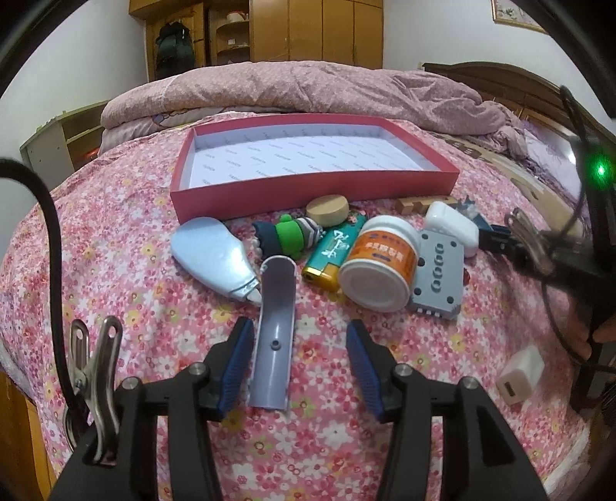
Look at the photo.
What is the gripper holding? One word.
Nothing
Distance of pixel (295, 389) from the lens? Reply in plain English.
From the lens, pixel (295, 389) is about 0.101 m away.
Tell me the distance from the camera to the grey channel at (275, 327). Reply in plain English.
The estimated depth of the grey channel at (275, 327) from the camera is 0.117 m.
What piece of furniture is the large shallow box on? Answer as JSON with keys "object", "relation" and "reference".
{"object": "large shallow box", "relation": "on", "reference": "bed"}
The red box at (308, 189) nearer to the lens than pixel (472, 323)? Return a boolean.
false
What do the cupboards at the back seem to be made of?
Wood
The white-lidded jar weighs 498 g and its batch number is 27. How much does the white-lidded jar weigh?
498 g
